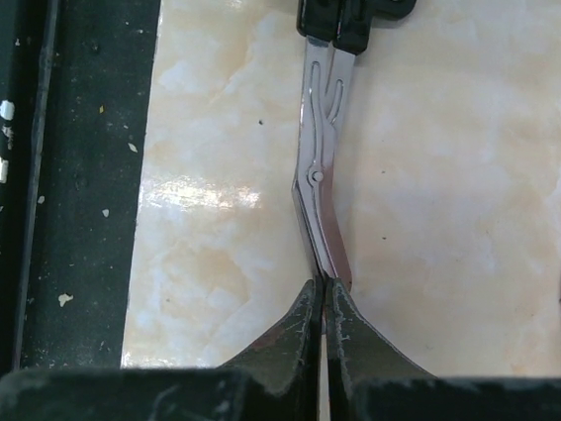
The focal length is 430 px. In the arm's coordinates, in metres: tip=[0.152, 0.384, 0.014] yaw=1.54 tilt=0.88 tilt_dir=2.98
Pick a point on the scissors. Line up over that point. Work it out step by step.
Scissors: pixel (337, 12)
Going straight down, the gripper lands at: (323, 287)
Offset right in the image ≈ 0.003 m
Offset up in the image ≈ 0.095 m
Image right, in the arm's axes = (cos(yaw), sin(yaw)) = (cos(1.54), sin(1.54)) = (0.031, 1.000)
Image up, in the arm's axes = (-sin(yaw), cos(yaw)) = (-1.000, 0.031)
Move = offset right · image right + offset up · image up = 0.003 · (0.031, 1.000) + 0.095 · (-1.000, 0.031) = (-0.095, 0.006) m
Target = tip + move = (0.152, 0.384) + (-0.095, 0.006) = (0.057, 0.390) m
Distance to move = √((-0.095)² + 0.006²) = 0.095 m
Lined up before the move (within 0.02 m)? 0.095 ≥ 0.02, so no
